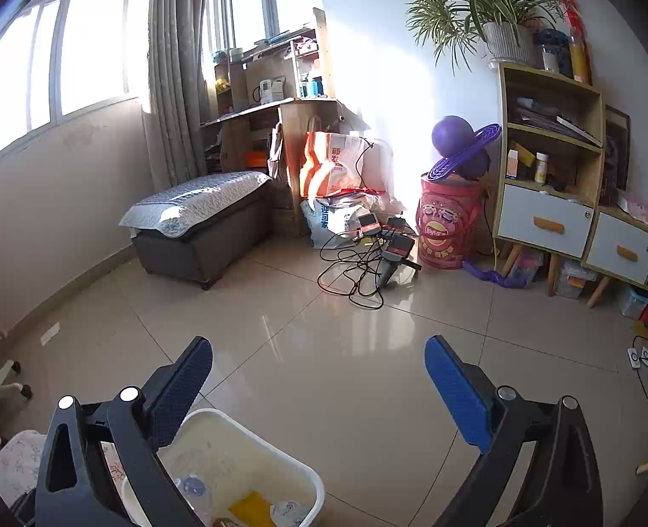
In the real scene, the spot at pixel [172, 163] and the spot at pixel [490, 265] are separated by 175.5 centimetres, point to point.
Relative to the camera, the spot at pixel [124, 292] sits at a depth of 106.5 centimetres.
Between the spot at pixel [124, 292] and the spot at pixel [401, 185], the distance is 150.2 centimetres.
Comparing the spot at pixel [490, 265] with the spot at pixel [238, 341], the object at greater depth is the spot at pixel [490, 265].
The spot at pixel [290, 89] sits 135.4 centimetres from the camera.
